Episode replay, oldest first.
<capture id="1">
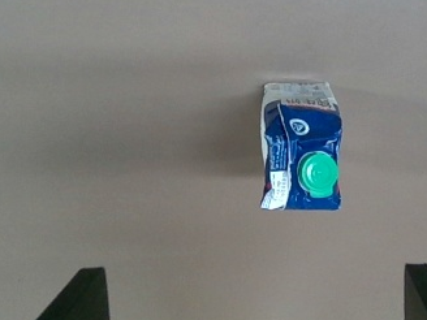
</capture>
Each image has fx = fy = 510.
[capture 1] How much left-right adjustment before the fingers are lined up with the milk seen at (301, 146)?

right 0.023 m

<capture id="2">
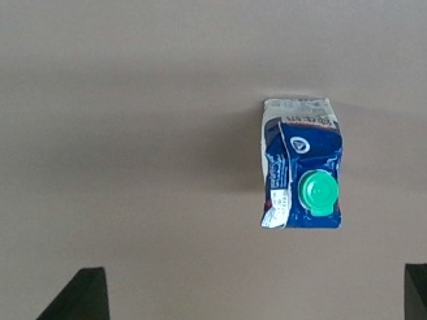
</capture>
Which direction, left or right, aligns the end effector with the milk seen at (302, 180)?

right

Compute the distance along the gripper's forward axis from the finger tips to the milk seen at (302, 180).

0.238 m

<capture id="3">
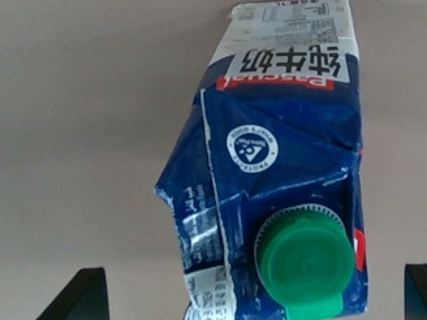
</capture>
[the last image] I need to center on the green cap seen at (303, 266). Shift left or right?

right

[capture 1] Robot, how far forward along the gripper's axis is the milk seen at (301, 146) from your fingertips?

0.242 m

